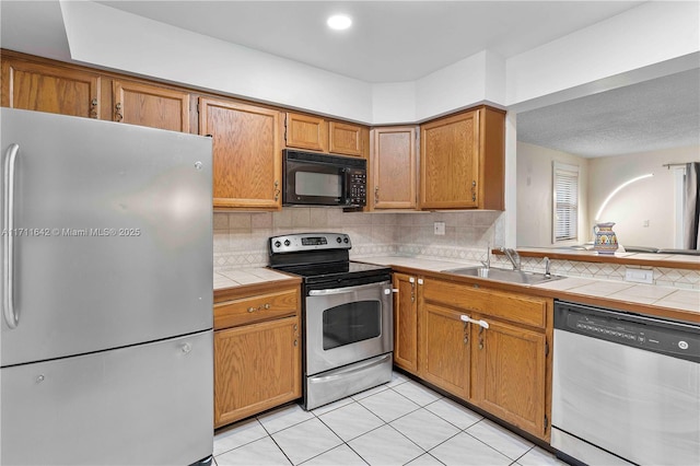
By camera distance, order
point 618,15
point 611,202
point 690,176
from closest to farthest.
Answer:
point 618,15 → point 690,176 → point 611,202

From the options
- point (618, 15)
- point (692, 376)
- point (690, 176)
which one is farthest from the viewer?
point (690, 176)

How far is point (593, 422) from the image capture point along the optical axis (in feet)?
5.38

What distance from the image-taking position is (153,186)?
5.02ft

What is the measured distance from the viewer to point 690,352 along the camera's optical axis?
1.37 meters

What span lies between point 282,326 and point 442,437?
114 cm

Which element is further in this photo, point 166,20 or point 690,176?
point 690,176

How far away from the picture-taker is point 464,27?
6.76 ft

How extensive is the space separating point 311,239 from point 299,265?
250mm

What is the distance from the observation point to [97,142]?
1.39m

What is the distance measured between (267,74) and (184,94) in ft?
1.88

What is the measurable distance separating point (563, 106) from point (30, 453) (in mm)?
3643

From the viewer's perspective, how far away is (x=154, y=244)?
1.53 m

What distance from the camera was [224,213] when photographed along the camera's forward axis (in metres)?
2.56

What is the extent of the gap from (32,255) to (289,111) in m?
1.76

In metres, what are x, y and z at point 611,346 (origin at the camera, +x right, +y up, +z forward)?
(1.20, -0.52, 1.58)

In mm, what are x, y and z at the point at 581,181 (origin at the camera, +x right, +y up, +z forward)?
(2258, 507, 3354)

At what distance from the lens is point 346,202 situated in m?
2.78

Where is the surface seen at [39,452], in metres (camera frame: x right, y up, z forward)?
(-1.19, -0.84, 1.32)

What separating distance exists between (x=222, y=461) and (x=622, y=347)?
2.02 m

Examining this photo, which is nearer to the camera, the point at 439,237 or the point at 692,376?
the point at 692,376

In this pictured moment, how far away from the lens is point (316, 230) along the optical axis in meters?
3.03

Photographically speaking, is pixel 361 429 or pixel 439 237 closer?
pixel 361 429
